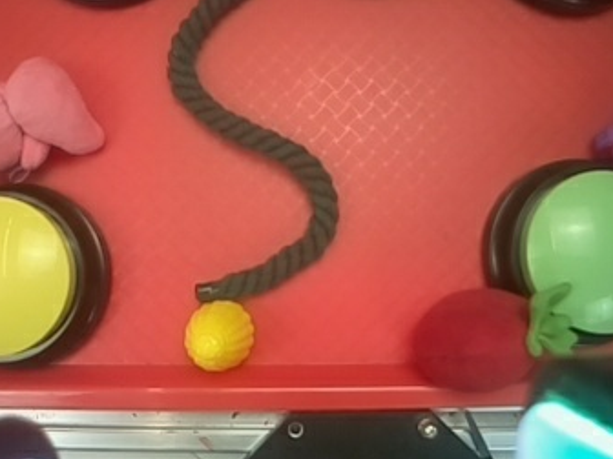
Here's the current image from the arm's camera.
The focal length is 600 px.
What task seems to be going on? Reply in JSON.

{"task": "unclear, possibly picking up or sorting toys and objects on a red surface"}

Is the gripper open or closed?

Looks open

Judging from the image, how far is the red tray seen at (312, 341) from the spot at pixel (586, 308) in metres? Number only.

0.121

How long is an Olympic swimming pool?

50 metres

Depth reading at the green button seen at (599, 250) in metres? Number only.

0.254

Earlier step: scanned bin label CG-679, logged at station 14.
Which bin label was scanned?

The scanned bin label was CG-679.

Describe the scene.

A red surface with a raised edge holds a dark twisted rope, a pink plush toy, a small ridged yellow ball-like object and a soft red item with a green top. Large yellow and green domed buttons with black bases sit at the left and right sides. A metal rail with a black bracket runs along the bottom.

